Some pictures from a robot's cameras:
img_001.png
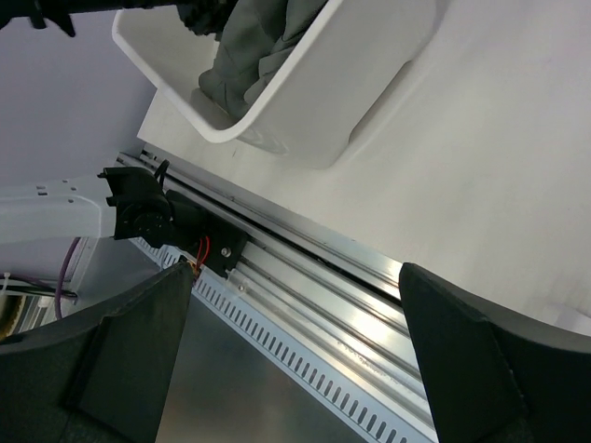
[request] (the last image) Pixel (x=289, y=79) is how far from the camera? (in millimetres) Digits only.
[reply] 299
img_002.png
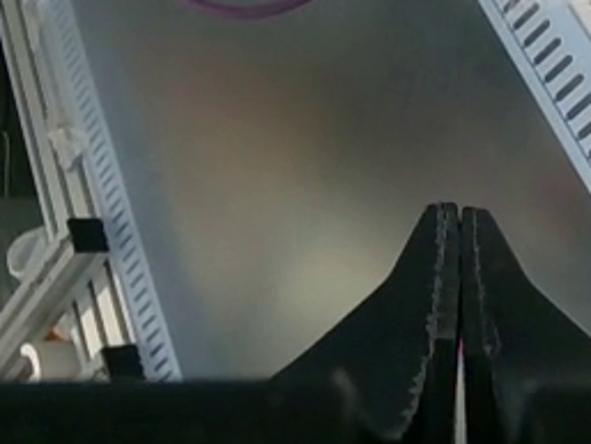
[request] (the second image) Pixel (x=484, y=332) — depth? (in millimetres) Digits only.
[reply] 92
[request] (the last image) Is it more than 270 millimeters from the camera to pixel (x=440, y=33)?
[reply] Yes
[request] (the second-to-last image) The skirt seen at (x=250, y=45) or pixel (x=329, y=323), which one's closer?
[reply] skirt seen at (x=250, y=45)
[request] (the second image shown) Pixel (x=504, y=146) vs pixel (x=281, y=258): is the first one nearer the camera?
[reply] Yes
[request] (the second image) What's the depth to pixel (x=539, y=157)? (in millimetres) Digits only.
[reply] 409
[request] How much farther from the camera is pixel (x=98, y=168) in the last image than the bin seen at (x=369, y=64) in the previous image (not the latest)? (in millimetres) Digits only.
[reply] 379
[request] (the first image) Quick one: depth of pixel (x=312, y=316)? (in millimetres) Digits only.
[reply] 419
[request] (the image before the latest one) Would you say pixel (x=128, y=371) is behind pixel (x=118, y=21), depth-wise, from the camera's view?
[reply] No
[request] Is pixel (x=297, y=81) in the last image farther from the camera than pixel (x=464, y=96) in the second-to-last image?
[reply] Yes
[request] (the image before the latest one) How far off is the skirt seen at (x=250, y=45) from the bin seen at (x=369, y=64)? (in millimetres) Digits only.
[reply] 119
